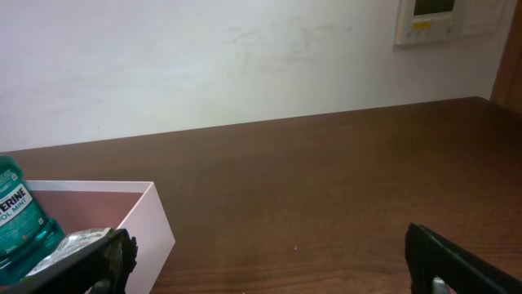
would 3 in of forward travel leave the gripper short of the blue mouthwash bottle
Yes.
Should the end effector go left or right so it's aligned with the blue mouthwash bottle?
left
